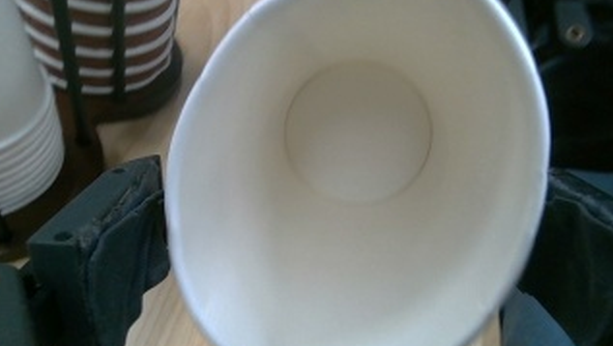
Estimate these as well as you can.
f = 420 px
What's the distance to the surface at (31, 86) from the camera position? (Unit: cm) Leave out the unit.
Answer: 16.5
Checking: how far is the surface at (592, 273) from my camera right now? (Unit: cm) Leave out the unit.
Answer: 7.2
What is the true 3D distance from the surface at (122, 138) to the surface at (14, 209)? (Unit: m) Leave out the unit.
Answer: 0.075
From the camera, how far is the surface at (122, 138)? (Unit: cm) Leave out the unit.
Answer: 24.7
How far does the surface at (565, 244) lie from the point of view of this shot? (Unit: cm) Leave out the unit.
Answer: 7.7
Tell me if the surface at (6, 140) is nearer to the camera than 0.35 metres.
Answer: yes
